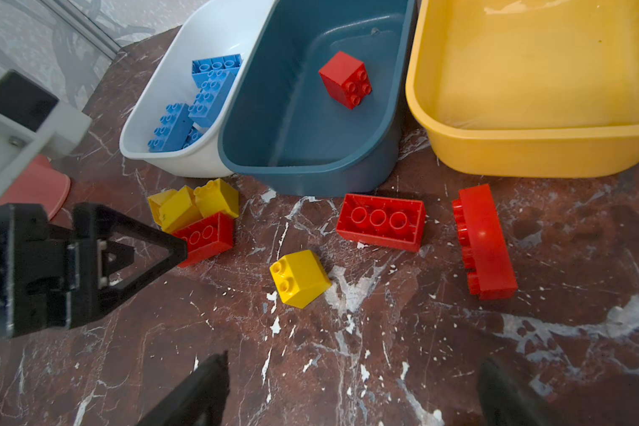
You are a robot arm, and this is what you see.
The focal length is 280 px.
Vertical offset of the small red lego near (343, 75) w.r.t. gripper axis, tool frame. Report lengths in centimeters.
7.1 centimeters up
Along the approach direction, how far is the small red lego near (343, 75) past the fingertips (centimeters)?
23.8 centimeters
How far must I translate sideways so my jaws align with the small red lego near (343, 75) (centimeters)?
0.8 centimeters left
